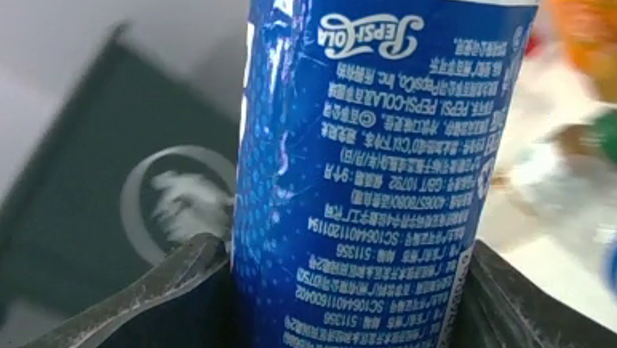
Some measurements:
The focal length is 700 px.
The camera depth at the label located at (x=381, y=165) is 9.9 cm.
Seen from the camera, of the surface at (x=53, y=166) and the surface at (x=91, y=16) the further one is the surface at (x=91, y=16).
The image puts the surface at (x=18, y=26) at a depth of 86.3 cm.
